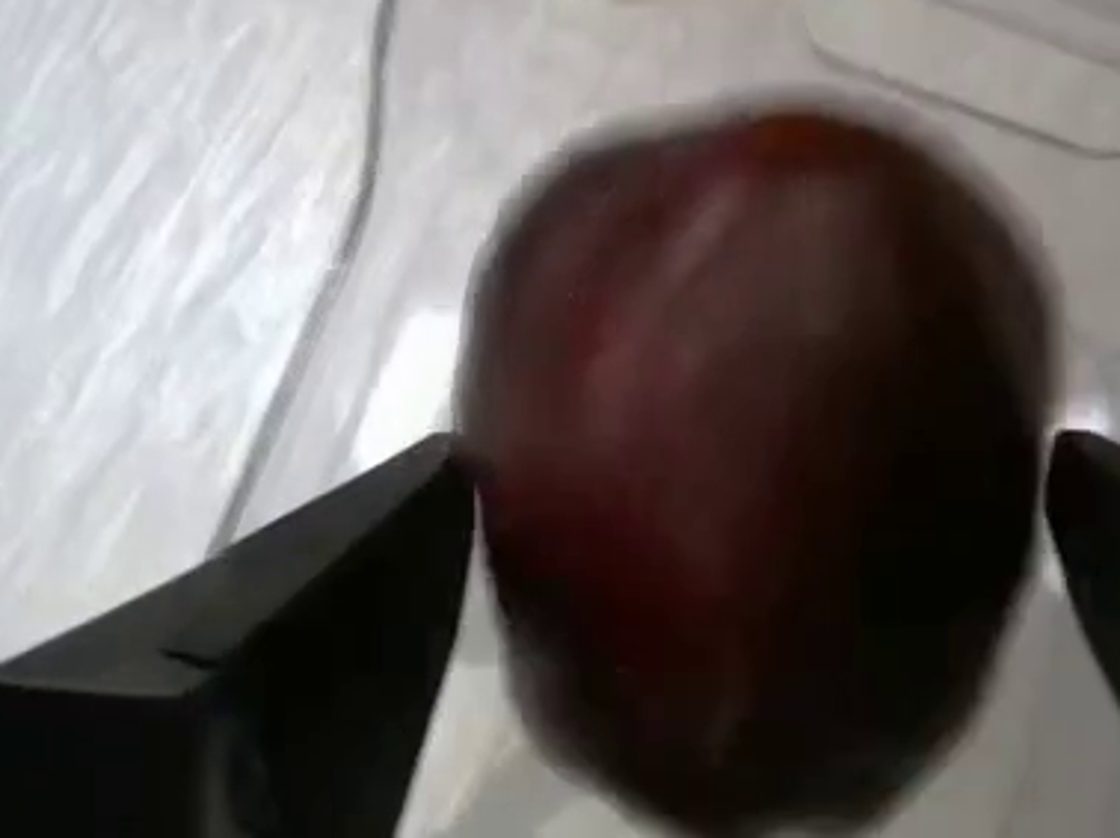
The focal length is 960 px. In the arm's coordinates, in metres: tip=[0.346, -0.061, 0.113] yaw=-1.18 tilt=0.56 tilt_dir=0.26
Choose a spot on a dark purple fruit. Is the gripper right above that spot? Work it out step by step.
Dark purple fruit: at (760, 377)
Where the gripper would land: (761, 482)
Error right in the image ≈ -0.005 m
Error up in the image ≈ 0.007 m
Image right, in the arm's axes = (cos(yaw), sin(yaw)) = (cos(-1.18), sin(-1.18)) = (0.381, -0.925)
Image up, in the arm's axes = (-sin(yaw), cos(yaw)) = (0.925, 0.381)
Move = error right × image right + error up × image up = -0.005 × (0.381, -0.925) + 0.007 × (0.925, 0.381) = (0.005, 0.007) m
Goal = tip + move = (0.346, -0.061) + (0.005, 0.007) = (0.351, -0.054) m
Distance to move = √(0.005² + 0.007²) = 0.009 m
Lined up (within 0.02 m)? 0.009 < 0.02, so yes
